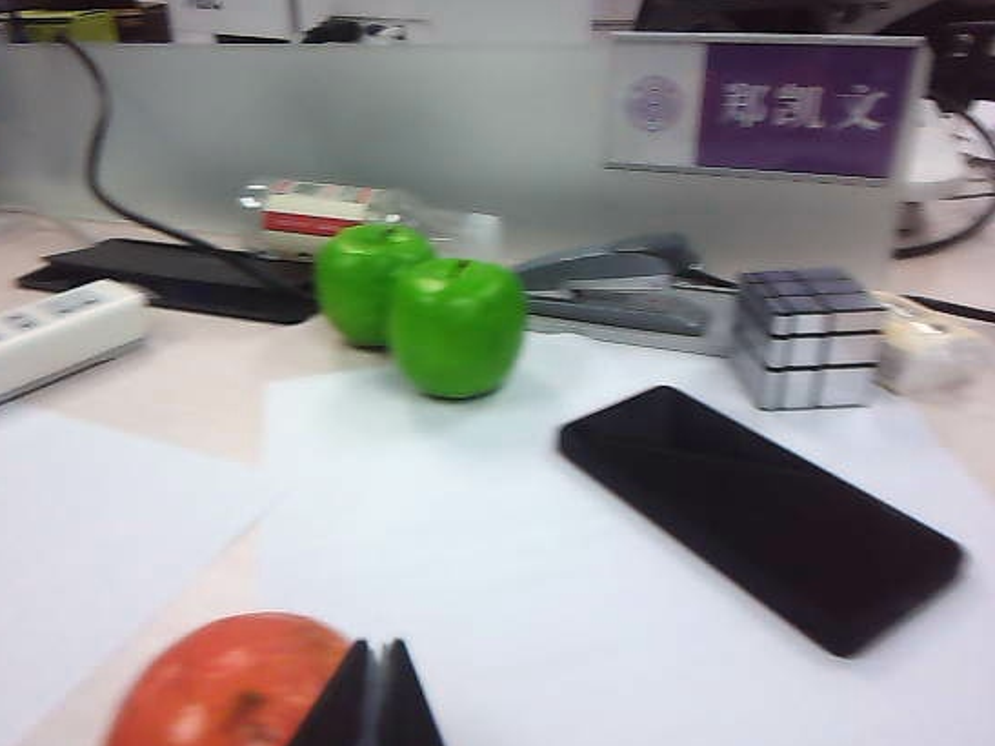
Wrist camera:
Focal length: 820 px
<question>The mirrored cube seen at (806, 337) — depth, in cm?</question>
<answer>42.5</answer>
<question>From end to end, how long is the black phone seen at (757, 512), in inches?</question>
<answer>6.6</answer>
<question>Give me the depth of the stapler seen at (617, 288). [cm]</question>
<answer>53.4</answer>
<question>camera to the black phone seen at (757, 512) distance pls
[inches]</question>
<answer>13.9</answer>
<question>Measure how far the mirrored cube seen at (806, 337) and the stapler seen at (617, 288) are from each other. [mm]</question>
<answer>136</answer>
